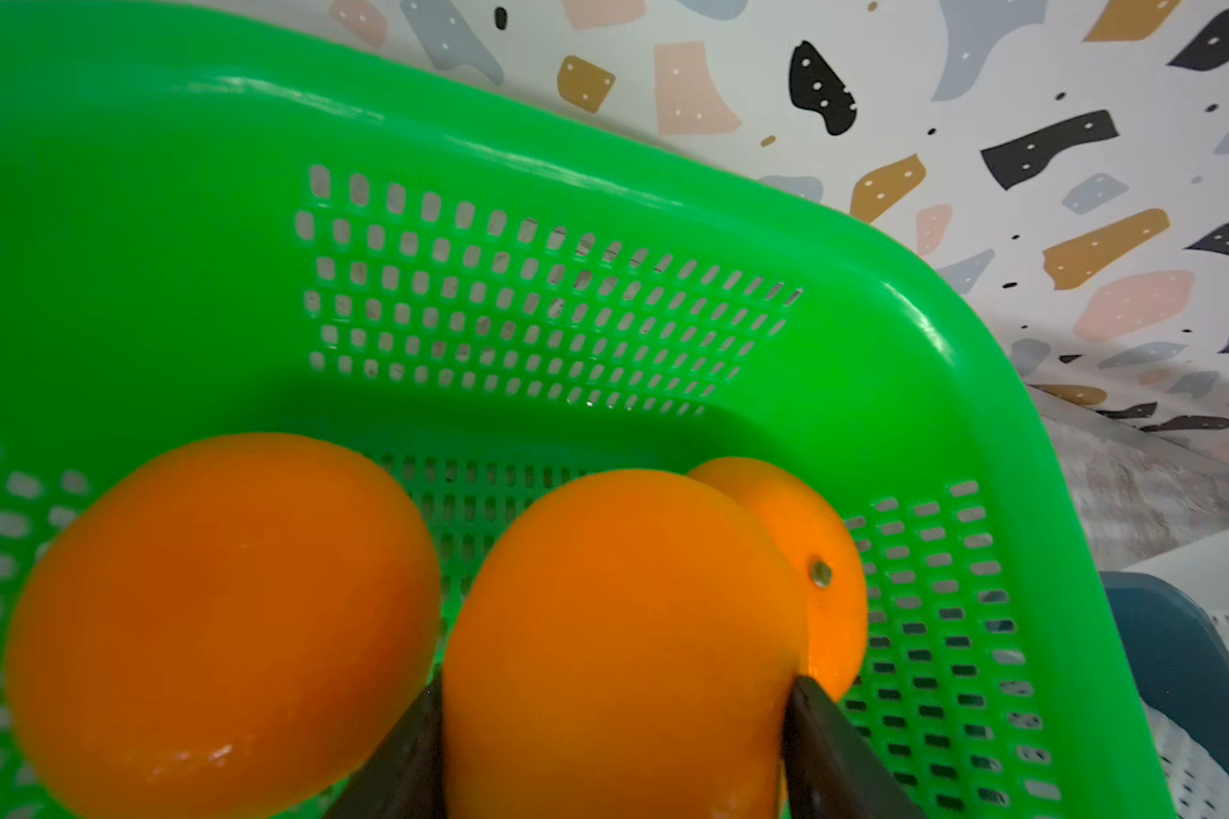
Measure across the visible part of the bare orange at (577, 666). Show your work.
Real span ~ 5.5 cm
Edges: (443, 666), (802, 666)
Apparent span = 802 - 443 = 359 px
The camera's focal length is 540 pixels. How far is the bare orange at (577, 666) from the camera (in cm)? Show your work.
Distance = focal length * real span / apparent span = 540 * 5.5 / 359 = 8.3 cm
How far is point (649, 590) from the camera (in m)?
0.079
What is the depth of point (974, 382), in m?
0.140
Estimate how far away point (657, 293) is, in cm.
14.4
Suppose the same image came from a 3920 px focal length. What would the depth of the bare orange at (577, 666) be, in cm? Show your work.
Distance = focal length * real span / apparent span = 3920 * 5.5 / 359 = 60.1 cm
